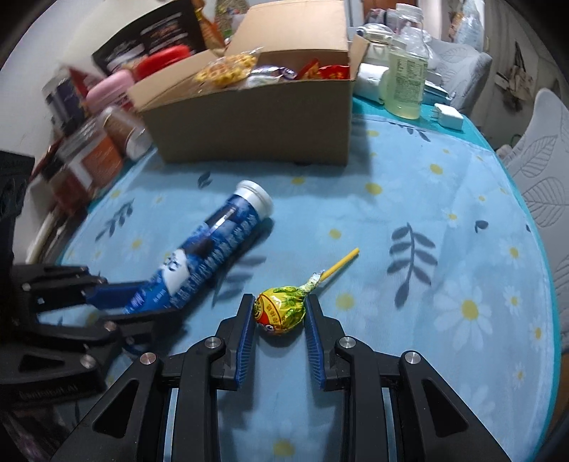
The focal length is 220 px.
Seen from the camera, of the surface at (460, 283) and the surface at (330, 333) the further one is the surface at (460, 283).
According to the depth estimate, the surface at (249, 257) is 15.1 cm from the camera.
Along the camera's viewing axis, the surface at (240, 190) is 15.0 cm out.
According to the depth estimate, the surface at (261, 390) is 10.0 cm from the camera.
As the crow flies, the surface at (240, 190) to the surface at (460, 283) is 17.2 cm.
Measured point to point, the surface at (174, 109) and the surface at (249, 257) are 16.7 cm apart.
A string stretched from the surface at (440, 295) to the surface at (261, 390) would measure 12.4 cm.
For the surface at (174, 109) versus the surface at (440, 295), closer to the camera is the surface at (440, 295).
